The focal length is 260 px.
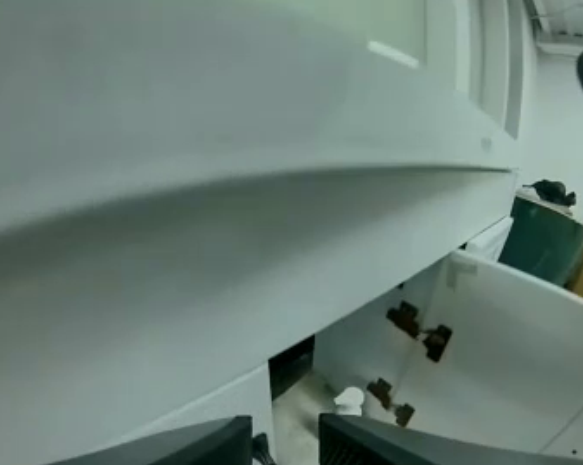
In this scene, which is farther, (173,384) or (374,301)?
(374,301)

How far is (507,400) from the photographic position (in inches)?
9.33

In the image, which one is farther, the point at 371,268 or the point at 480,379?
the point at 480,379

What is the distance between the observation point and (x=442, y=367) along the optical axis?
319 mm

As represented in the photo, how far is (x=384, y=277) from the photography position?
0.183 meters

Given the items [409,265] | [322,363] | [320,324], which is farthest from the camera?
[322,363]

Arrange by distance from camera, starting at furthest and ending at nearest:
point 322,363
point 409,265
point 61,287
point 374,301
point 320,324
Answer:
point 322,363, point 374,301, point 409,265, point 320,324, point 61,287

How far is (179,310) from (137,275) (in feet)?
0.068

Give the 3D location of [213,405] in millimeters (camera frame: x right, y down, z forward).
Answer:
(-38, 83, 105)

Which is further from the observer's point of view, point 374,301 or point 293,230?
point 374,301

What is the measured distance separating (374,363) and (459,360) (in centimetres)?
18.1

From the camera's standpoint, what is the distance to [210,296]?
3.79 inches

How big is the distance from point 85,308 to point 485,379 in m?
0.418

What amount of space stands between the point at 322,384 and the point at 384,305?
32.9cm

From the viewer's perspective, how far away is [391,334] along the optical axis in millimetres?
400

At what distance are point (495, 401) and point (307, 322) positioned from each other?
1.109 ft

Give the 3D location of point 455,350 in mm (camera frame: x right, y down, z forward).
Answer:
(231, 153, 302)

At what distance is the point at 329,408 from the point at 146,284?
59.6cm

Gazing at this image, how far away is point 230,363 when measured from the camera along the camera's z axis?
10.9 cm

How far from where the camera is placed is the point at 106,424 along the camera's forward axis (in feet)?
0.238

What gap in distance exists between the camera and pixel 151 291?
3.19 inches

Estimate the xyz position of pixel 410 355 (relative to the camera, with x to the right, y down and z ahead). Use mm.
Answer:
(195, 190, 365)

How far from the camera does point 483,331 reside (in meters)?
0.270
